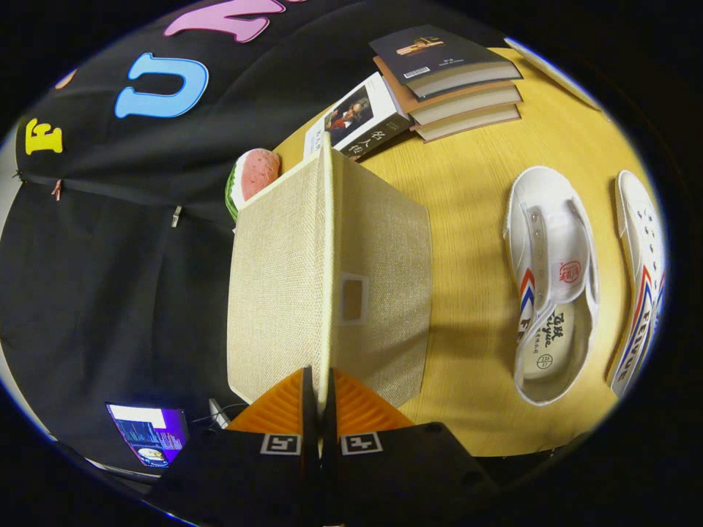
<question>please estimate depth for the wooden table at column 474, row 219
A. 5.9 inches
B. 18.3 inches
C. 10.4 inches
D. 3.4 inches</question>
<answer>C.</answer>
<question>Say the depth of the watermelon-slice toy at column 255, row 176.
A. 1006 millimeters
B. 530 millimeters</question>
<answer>B.</answer>
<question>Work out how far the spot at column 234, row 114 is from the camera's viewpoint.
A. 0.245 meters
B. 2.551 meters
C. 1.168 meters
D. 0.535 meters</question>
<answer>D.</answer>
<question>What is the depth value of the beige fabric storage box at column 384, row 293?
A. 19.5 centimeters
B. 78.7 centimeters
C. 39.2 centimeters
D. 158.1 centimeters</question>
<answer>A.</answer>
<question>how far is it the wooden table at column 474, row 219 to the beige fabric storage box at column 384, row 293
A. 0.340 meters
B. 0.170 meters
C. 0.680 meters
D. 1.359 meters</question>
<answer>B.</answer>
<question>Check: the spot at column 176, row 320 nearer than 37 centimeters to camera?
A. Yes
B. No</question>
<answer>B.</answer>
